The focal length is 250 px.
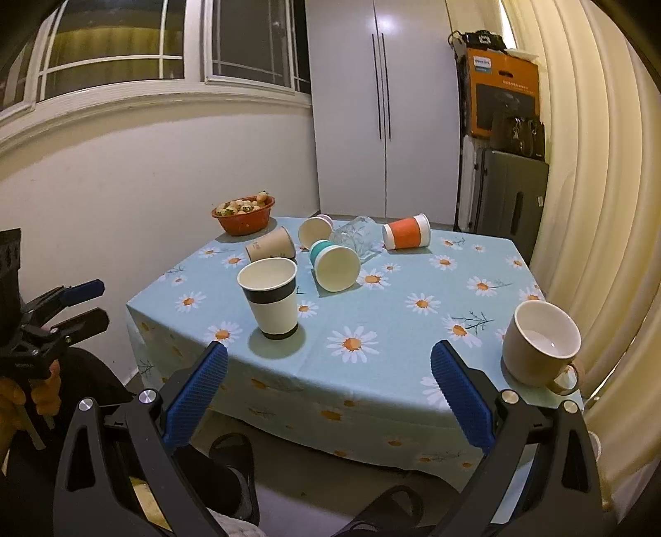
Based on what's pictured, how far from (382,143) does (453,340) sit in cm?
157.0

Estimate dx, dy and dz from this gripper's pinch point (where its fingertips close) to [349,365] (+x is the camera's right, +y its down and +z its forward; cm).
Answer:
(2.5, 7.1, 15.8)

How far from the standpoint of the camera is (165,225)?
75.8cm

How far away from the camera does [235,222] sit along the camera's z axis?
0.624 meters

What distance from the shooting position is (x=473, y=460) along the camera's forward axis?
0.243 meters

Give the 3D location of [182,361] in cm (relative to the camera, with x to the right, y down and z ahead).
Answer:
(-26.0, 15.6, 38.4)

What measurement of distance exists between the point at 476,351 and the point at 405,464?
22.4 cm

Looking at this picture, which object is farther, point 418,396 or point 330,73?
point 330,73

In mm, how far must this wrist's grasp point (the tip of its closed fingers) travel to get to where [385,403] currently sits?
162

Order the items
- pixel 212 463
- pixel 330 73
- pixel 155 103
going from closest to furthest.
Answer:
1. pixel 212 463
2. pixel 155 103
3. pixel 330 73

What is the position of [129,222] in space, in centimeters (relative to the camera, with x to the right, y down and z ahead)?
(-62.6, -16.7, 61.0)

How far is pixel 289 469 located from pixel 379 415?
0.437 metres

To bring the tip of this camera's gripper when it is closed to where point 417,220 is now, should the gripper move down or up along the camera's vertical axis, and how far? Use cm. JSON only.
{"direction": "up", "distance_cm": 15.0}

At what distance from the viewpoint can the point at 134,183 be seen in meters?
0.596

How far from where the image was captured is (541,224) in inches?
36.02

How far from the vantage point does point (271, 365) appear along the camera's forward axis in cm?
29.2

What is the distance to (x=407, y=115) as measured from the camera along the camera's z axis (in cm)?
135.1

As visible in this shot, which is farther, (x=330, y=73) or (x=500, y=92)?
(x=330, y=73)

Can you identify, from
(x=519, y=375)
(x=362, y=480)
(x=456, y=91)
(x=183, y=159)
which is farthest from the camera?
(x=456, y=91)

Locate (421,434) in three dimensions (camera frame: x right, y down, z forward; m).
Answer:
(0.112, 0.191, 0.245)

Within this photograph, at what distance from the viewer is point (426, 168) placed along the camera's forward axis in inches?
58.94

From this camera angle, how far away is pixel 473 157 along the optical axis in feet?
3.891

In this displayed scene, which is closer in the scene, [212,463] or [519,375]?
[519,375]

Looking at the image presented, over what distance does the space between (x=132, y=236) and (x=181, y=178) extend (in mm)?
288

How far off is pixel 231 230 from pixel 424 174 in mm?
1379

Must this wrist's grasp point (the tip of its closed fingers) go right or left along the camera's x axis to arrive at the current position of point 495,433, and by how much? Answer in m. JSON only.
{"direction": "right", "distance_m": 0.051}

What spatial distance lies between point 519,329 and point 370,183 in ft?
5.415
